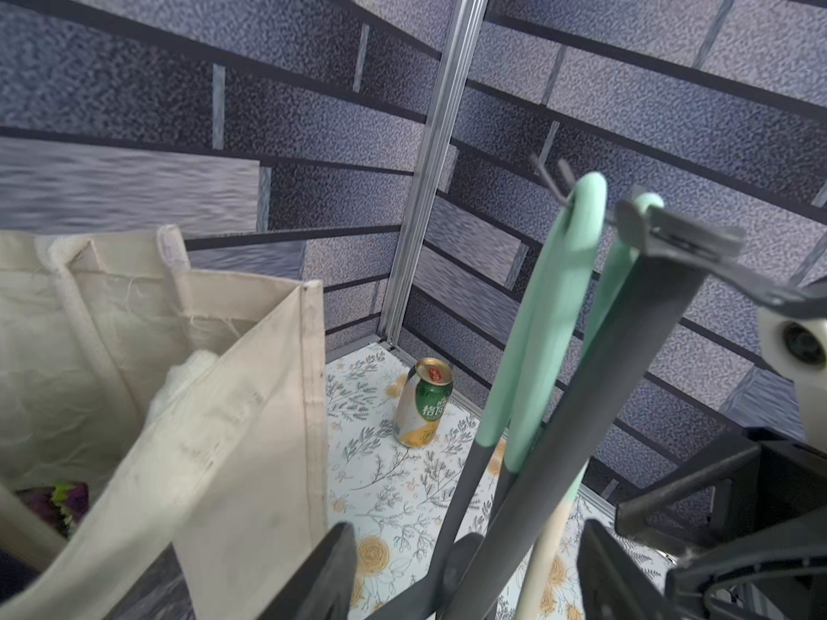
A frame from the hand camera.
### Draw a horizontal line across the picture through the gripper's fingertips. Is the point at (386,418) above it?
yes

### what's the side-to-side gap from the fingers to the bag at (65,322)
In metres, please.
0.292 metres to the left

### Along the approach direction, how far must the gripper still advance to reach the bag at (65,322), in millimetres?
183 millimetres

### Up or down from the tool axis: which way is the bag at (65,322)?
down

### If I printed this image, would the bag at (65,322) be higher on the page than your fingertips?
yes

